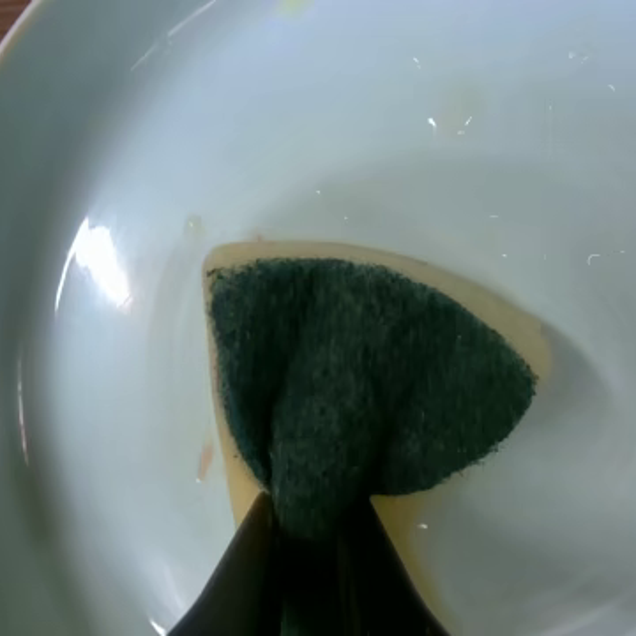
Which way, left or right, should you tell someone standing behind the camera and facing the same way to turn so the white plate at <603, 151> is straight ahead?
Right
Pushing the white plate at <603, 151> from its right side in the image, would it travel toward the middle or the edge of the photo?
The middle
